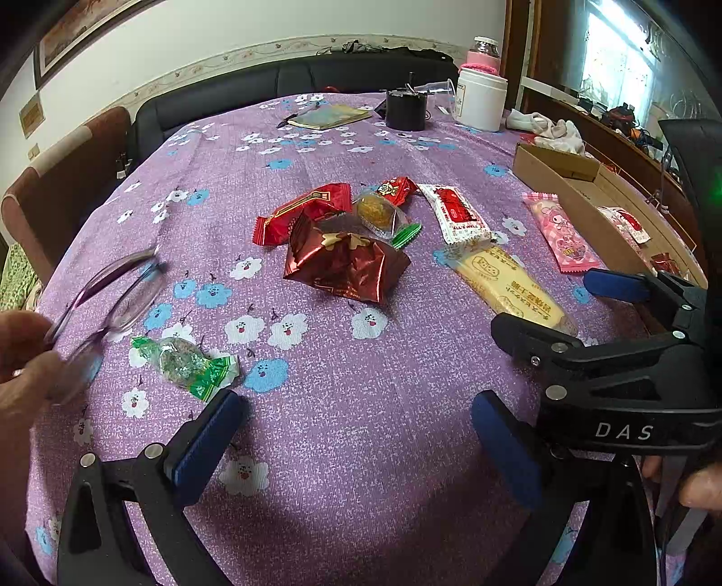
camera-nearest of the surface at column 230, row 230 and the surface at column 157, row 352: The surface at column 157, row 352.
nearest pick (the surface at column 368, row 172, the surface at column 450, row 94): The surface at column 368, row 172.
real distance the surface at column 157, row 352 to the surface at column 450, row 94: 521 millimeters.
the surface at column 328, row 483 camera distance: 92 millimeters.
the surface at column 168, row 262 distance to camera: 165 millimeters.
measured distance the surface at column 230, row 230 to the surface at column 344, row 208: 90 millimeters.
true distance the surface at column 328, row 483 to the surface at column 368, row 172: 237 millimeters.
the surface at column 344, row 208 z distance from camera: 157 millimeters.
